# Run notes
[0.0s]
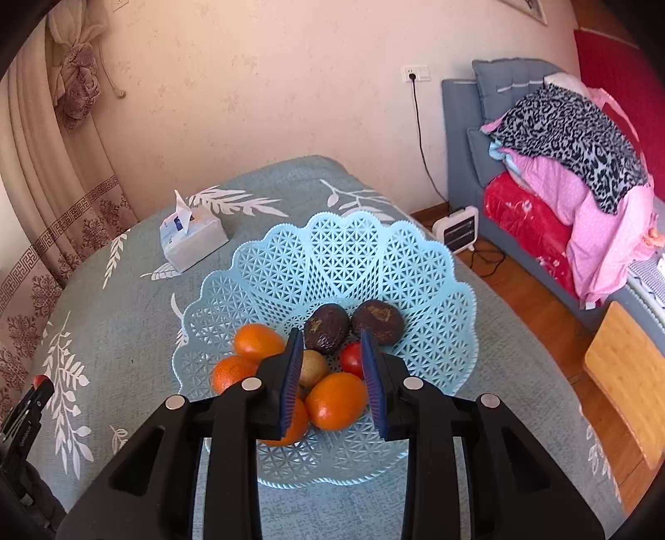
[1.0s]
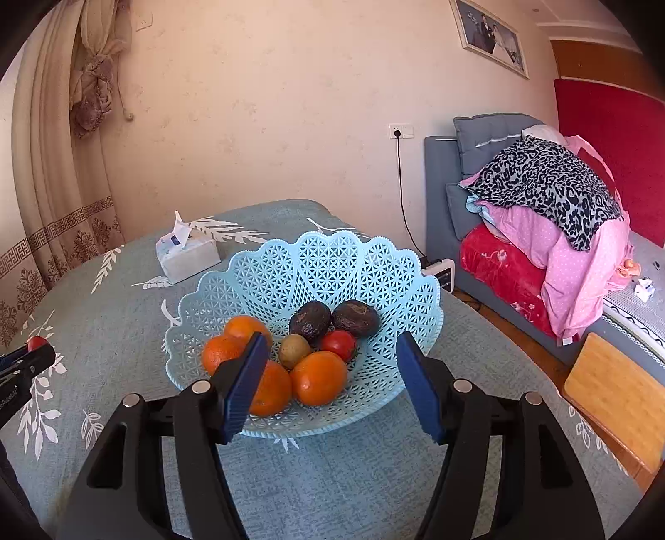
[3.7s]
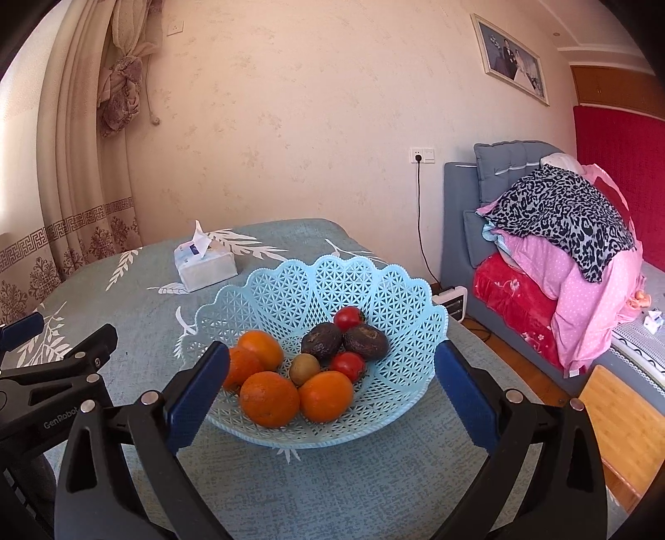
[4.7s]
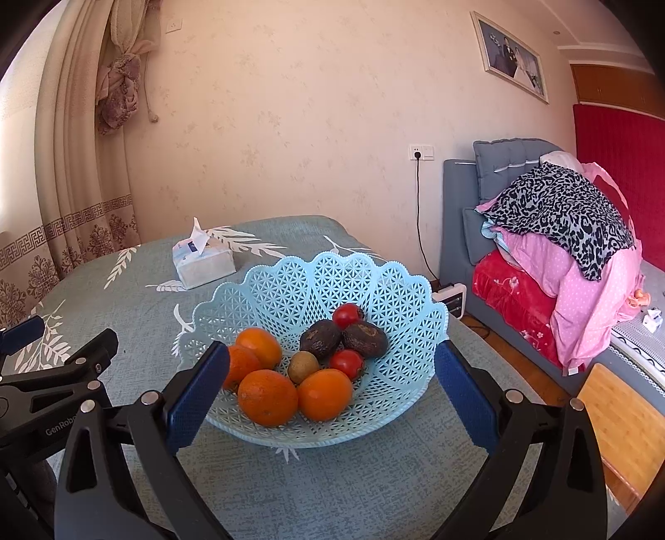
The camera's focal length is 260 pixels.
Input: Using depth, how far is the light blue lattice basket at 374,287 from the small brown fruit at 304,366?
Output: About 0.115 metres
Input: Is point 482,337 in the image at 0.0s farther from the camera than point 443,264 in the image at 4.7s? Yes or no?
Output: No
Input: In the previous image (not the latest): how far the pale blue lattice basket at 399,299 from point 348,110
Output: About 1.186 metres
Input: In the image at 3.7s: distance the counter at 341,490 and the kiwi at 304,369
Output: About 0.095 metres
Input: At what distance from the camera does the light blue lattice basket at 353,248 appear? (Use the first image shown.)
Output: About 0.231 metres
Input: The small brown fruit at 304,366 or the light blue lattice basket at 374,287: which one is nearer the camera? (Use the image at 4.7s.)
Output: The small brown fruit
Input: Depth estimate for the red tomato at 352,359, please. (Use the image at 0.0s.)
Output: About 0.162 metres
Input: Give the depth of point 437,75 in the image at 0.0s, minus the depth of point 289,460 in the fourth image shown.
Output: 0.851 metres
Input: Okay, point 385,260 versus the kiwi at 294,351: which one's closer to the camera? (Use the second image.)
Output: The kiwi at 294,351
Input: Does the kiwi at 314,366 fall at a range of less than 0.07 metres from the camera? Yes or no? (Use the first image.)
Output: No
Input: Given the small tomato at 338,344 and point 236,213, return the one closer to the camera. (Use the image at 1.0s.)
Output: The small tomato at 338,344
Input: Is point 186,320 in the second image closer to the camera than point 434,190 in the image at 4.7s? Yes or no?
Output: Yes
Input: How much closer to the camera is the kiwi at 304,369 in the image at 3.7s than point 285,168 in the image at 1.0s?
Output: 0.945 metres
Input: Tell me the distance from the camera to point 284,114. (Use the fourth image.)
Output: About 1.013 metres
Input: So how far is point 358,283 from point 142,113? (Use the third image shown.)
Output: About 1.304 metres
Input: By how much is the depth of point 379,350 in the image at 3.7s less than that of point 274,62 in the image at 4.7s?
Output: 0.683 metres
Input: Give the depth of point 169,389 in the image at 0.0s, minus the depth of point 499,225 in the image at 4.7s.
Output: -0.910 metres
